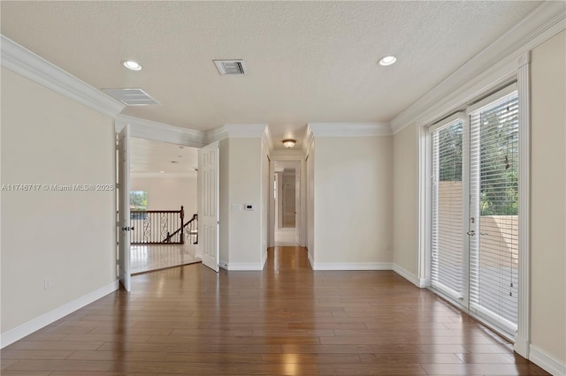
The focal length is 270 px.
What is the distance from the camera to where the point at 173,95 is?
11.8 feet

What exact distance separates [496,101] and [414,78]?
85 centimetres

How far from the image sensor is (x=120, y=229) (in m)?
4.16

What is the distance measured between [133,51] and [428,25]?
2.59 meters

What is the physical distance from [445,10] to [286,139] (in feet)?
14.0

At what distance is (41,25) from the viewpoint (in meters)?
2.12

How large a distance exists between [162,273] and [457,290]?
4.76m

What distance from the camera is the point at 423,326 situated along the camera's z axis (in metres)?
2.84

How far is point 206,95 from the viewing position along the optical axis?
3.57 m

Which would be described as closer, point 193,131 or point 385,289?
point 385,289

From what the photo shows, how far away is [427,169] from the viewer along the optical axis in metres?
4.01

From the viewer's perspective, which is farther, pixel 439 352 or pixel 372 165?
pixel 372 165

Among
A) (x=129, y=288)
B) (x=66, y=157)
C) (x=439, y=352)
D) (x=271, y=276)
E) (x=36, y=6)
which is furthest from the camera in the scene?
(x=271, y=276)

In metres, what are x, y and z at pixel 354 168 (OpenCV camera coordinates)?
(1.36, -0.38, 5.06)

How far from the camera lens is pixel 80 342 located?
254 centimetres

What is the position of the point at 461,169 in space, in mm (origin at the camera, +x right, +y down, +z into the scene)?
(2213, -225, 3299)

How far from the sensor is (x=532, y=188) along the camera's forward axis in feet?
7.09

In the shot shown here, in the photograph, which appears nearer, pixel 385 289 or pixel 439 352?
pixel 439 352

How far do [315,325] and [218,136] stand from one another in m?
3.92

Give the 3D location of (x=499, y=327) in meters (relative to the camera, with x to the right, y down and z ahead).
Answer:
(2.20, 1.42, 2.70)

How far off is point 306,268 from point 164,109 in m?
3.79

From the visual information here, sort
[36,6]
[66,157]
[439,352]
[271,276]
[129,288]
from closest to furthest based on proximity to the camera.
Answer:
[36,6] < [439,352] < [66,157] < [129,288] < [271,276]

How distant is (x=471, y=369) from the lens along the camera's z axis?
2121mm
